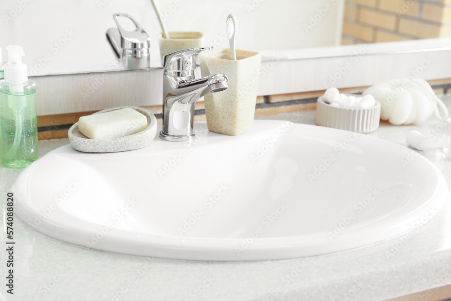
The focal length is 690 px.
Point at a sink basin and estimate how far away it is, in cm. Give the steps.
Position in the image: (233, 193)
Endpoints: (15, 206), (444, 187)
Span in pixels = sqrt((444 - 15)^2 + (206 - 187)^2) = 429 px
Real span ≈ 56.0 cm
Depth = focal length * real span / span in pixels = 690 * 56.0 / 429 = 90.1 cm
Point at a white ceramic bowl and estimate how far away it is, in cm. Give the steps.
Position in the image: (348, 117)
Endpoints: (316, 114), (379, 120)
Span in pixels = sqrt((379 - 316)^2 + (120 - 114)^2) = 63 px
Real span ≈ 9.7 cm
Depth = focal length * real span / span in pixels = 690 * 9.7 / 63 = 106.2 cm
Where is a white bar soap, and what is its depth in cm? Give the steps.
Position in the image: (112, 124)
Endpoints: (78, 127), (146, 120)
Span in pixels = sqrt((146 - 78)^2 + (127 - 120)^2) = 68 px
Real span ≈ 8.9 cm
Depth = focal length * real span / span in pixels = 690 * 8.9 / 68 = 90.3 cm
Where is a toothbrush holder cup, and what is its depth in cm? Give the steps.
Position in the image: (237, 94)
Endpoints: (230, 135), (236, 50)
Span in pixels = sqrt((236 - 230)^2 + (135 - 50)^2) = 85 px
Real span ≈ 11.8 cm
Depth = focal length * real span / span in pixels = 690 * 11.8 / 85 = 95.8 cm
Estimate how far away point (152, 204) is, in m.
0.90
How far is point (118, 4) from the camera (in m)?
1.00
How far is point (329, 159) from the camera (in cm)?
97.1
